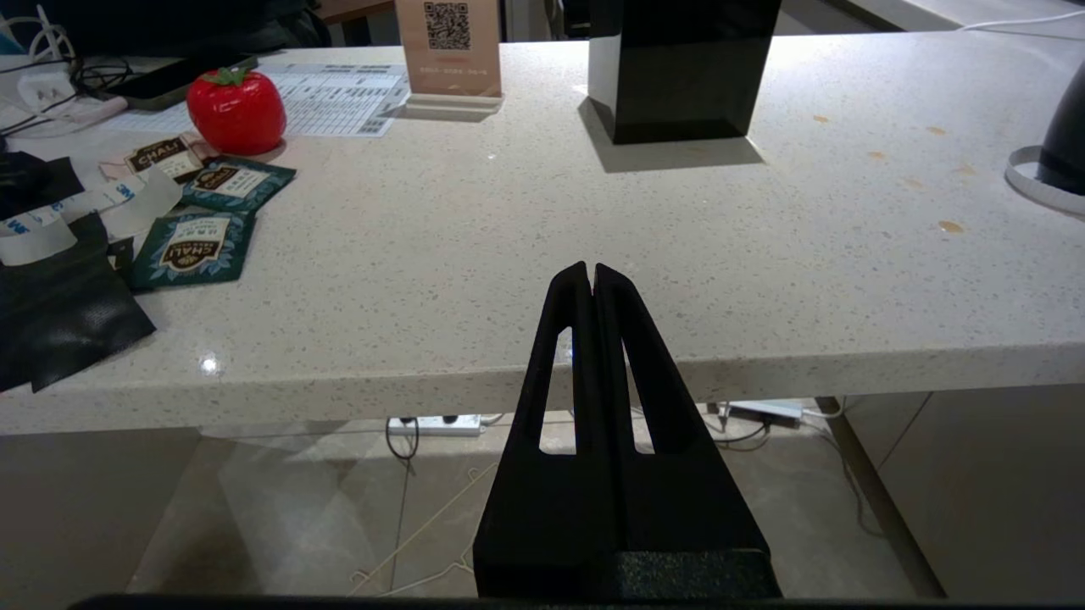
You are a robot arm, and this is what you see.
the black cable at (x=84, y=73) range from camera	66.2 cm
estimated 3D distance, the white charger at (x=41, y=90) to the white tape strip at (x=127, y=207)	33.4 cm
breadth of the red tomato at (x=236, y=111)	7.5 cm
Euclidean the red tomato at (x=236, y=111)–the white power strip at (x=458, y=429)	95.6 cm
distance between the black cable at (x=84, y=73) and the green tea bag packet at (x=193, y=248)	47.7 cm
